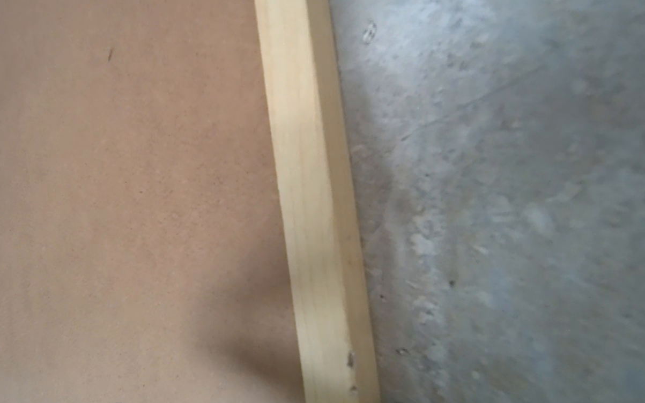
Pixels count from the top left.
[request] So how far away from us is the point at (445,199) in this picture? In m, please.
[reply] 0.093 m.
[request] Distance of the point at (183,86) from the lens? In m, please.
[reply] 0.115 m.
[request] What depth does the camera see the point at (141,263) at? In m, please.
[reply] 0.125 m.
[request] How much distance separates the camera from the point at (280,322)? In m, please.
[reply] 0.108 m.
[request] What is the distance between the camera and the point at (294,356)? In m, please.
[reply] 0.108 m.
[request] Less than 0.3 m between the lens and the point at (194,264)? Answer yes or no.
[reply] Yes.
[request] How far from the camera would you say the point at (541,306) is? In m, please.
[reply] 0.085 m.
